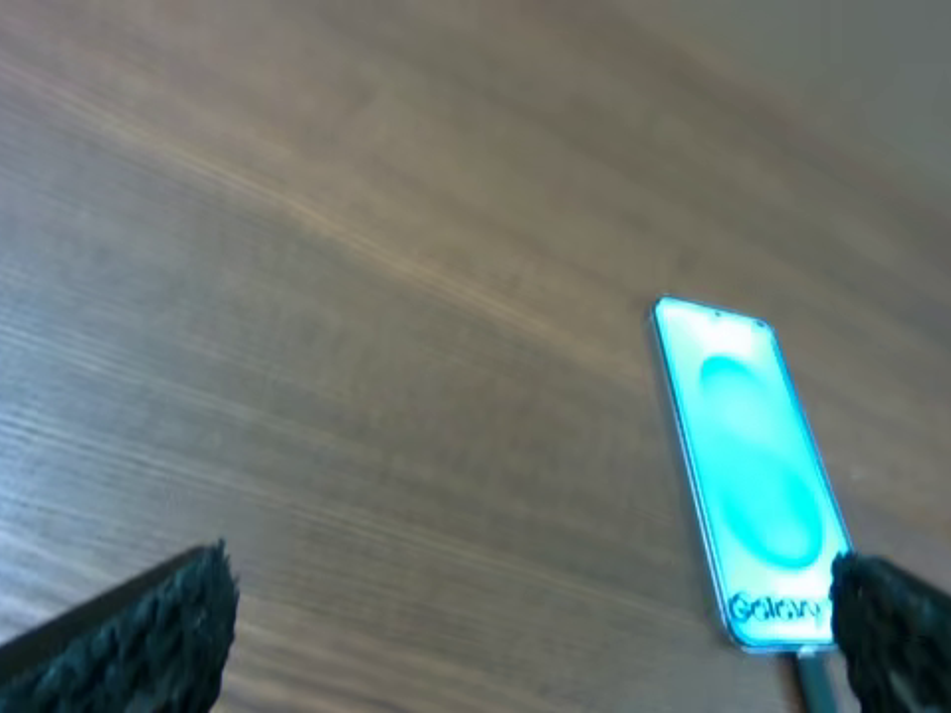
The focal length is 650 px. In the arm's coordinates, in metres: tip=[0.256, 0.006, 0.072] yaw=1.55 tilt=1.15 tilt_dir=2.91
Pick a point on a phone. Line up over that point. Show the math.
Phone: pixel (771, 523)
Going straight down, the gripper lands at: (389, 688)
Offset right in the image ≈ 0.135 m
Offset up in the image ≈ 0.066 m
Image right, in the arm's axes = (cos(yaw), sin(yaw)) = (cos(1.55), sin(1.55)) = (0.021, 1.000)
Image up, in the arm's axes = (-sin(yaw), cos(yaw)) = (-1.000, 0.021)
Move = offset right * image right + offset up * image up = 0.135 * (0.021, 1.000) + 0.066 * (-1.000, 0.021) = (-0.063, 0.136) m
Goal = tip + move = (0.256, 0.006) + (-0.063, 0.136) = (0.193, 0.142) m
Distance to move = sqrt((-0.063)^2 + 0.136^2) = 0.150 m
Lined up to begin with (within 0.02 m)? 0.150 >= 0.02, so no
